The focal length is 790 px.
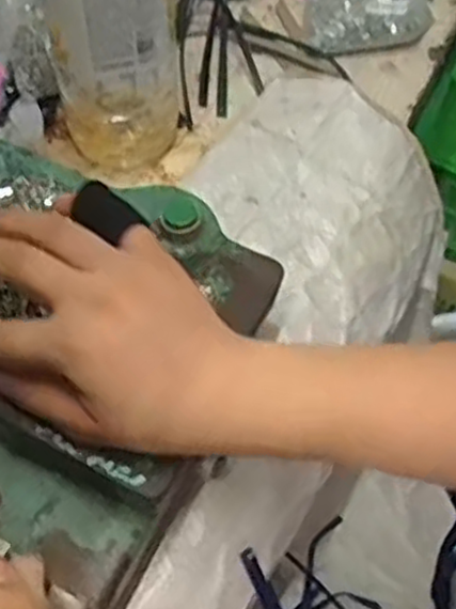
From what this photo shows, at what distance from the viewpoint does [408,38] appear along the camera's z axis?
2.070 ft

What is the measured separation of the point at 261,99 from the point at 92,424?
32.7 cm

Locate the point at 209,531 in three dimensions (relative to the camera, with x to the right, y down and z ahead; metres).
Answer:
(-0.010, 0.123, 0.426)

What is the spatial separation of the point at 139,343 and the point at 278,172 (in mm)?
237

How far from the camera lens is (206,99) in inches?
23.46

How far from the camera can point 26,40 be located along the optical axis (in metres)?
0.551

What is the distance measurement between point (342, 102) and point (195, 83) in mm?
109

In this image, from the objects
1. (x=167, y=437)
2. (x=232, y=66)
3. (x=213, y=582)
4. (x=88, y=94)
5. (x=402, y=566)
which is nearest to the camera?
(x=167, y=437)

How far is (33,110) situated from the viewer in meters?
0.552

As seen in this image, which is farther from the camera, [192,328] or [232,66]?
[232,66]

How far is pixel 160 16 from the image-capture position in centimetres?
45.2

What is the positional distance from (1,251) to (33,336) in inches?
1.78

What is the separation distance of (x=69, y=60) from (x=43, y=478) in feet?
0.813

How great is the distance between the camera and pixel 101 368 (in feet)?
1.118

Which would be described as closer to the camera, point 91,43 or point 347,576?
point 91,43

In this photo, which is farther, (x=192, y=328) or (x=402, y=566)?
(x=402, y=566)

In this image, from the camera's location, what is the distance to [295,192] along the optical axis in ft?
1.760

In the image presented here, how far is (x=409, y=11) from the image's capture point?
24.51 inches

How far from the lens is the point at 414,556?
0.719 metres

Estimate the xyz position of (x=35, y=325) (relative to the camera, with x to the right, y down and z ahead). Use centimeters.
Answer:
(-8.5, 0.9, 34.6)

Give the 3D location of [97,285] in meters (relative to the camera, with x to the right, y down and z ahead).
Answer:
(-0.058, -0.008, 0.351)

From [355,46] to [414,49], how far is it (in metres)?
0.058

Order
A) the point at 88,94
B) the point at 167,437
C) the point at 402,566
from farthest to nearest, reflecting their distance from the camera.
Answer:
the point at 402,566, the point at 88,94, the point at 167,437
